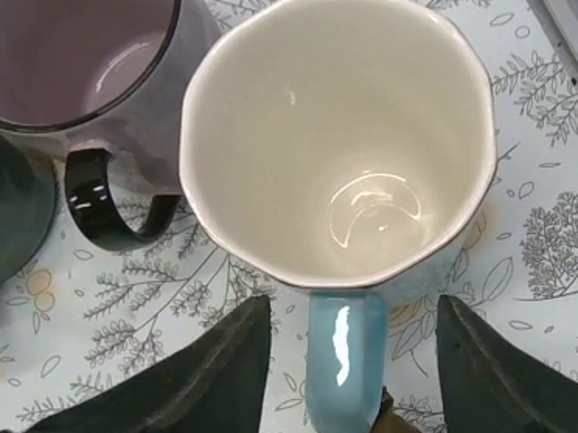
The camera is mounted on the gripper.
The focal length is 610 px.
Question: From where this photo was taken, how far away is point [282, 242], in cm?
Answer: 18.7 centimeters.

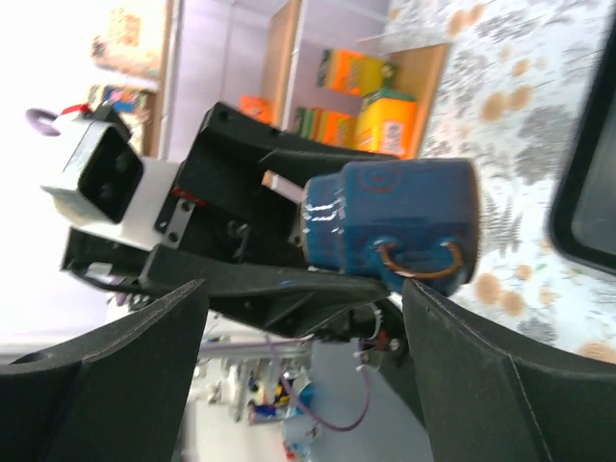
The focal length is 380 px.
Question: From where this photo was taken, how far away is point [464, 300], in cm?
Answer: 51.3 centimeters.

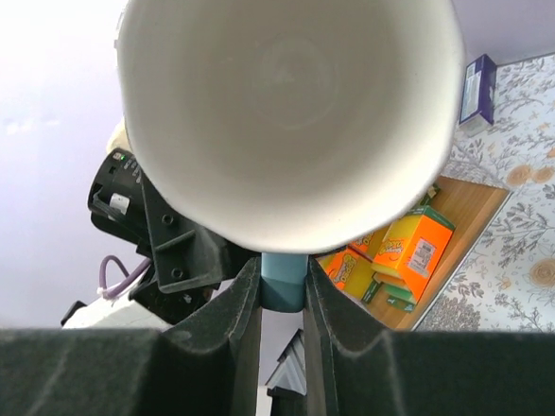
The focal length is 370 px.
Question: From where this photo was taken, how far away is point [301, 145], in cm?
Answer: 11.7 centimeters.

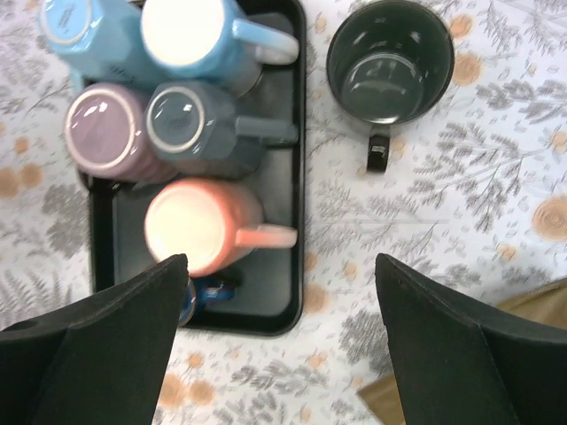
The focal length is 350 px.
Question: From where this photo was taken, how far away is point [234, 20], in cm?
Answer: 27.5 centimeters.

